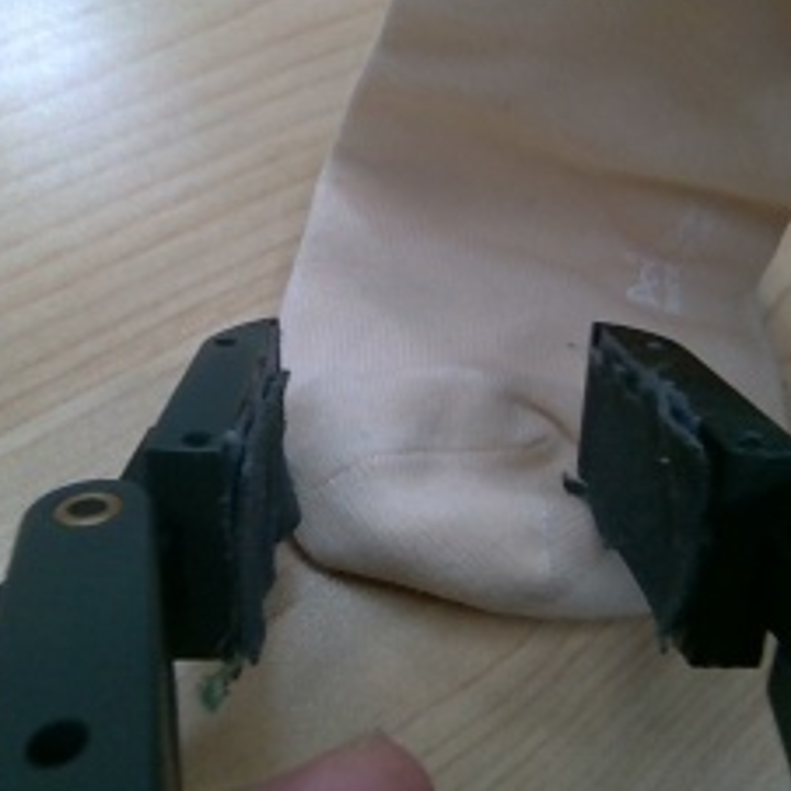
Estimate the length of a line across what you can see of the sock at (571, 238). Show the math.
Real size ≈ 8.0 cm
Edges: (363, 86), (778, 390)
Size in the image = sqrt((778 - 363)^2 + (390 - 86)^2) = 514 px
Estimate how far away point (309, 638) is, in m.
0.10
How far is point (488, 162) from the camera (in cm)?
11.6
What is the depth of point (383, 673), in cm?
10.1
